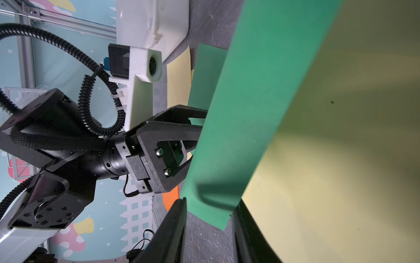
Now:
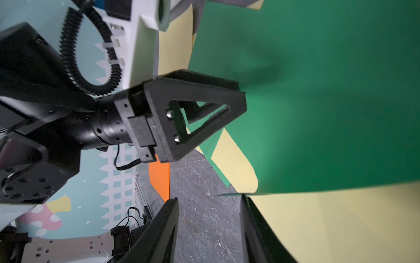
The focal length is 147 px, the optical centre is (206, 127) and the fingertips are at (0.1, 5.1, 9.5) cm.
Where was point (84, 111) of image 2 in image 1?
[96, 150]
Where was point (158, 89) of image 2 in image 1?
[146, 134]
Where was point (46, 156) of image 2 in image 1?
[67, 188]
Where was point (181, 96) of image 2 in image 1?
[167, 137]
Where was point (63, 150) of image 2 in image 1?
[81, 182]
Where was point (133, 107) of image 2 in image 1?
[130, 148]
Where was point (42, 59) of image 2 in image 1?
[65, 113]
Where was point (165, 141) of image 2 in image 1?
[156, 175]
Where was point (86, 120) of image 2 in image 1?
[98, 156]
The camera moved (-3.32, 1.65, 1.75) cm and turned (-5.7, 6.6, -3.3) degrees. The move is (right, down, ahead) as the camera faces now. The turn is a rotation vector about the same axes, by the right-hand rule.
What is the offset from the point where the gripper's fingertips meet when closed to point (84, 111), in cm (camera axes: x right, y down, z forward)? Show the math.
In image 1: (96, 150)
Lens distortion: small, but non-square pixels can throw off triangulation
Depth by eye: about 15.5 cm
Right of the camera = (x - centre x) * depth / focal length = (84 - 206) * 15.5 / 147 = -12.9 cm
Down from the camera = (y - centre y) * depth / focal length = (111 - 127) * 15.5 / 147 = -1.7 cm
Offset = (right, down, depth) - fingertips = (-12.9, -1.7, 15.5) - (0.1, 5.1, 9.5) = (-13.0, -6.8, 6.0) cm
Would the fingertips close on that exact spot? no
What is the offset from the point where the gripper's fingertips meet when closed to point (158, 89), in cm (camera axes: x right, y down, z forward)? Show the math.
In image 1: (146, 134)
Lens distortion: small
Corrected for the turn = (146, 134) rotated by (5.7, -6.6, 3.3) degrees = (125, 115)
Shift in x = 125 - 158 = -33 px
Pixels from centre = 125 - 206 = -81 px
Depth = (focal length * move right - pixels from centre * move ahead) / shift = (147 * (-3.32) - (-81) * 1.75) / (-33) = (-488.04 - (-141.75)) / (-33) = -346.29 / (-33) = 10.5 cm
Right of the camera: about -3.5 cm
Down from the camera: about -2.5 cm
Offset = (right, down, depth) - fingertips = (-3.5, -2.5, 10.5) - (0.1, 5.1, 9.5) = (-3.6, -7.6, 1.0) cm
Would the fingertips close on that exact spot? no
